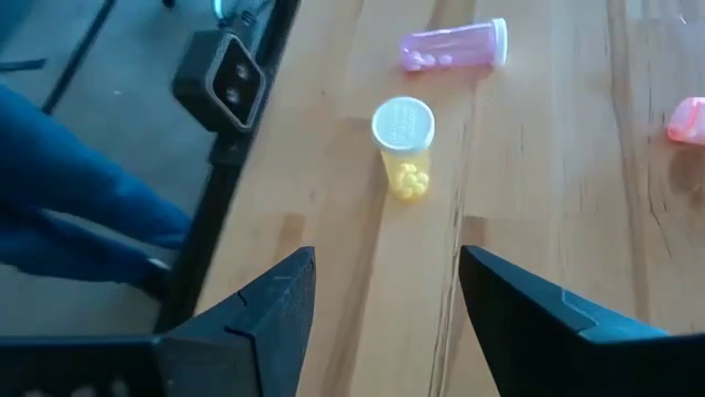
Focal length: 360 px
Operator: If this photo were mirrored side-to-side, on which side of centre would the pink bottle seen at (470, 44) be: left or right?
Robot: Left
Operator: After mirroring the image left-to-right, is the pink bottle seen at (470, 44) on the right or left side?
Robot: Left
